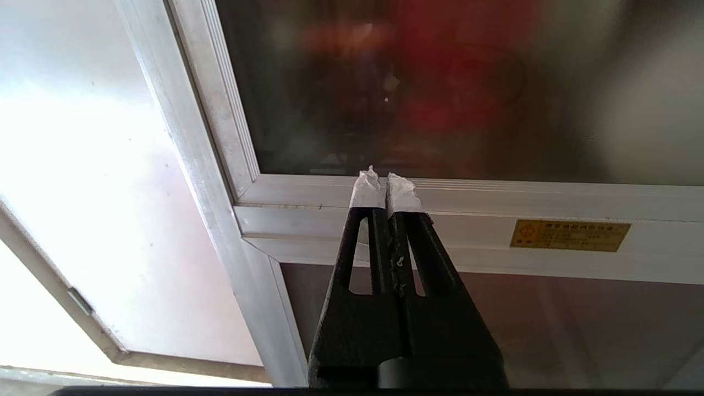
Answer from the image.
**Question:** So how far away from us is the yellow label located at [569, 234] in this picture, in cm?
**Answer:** Approximately 31.6 cm

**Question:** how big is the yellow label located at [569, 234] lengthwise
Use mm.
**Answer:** Approximately 94 mm

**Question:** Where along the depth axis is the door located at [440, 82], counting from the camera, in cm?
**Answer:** Approximately 27.5 cm

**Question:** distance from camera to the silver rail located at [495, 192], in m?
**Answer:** Approximately 0.313 m

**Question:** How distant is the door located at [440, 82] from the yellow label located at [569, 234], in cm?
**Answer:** Approximately 17.9 cm

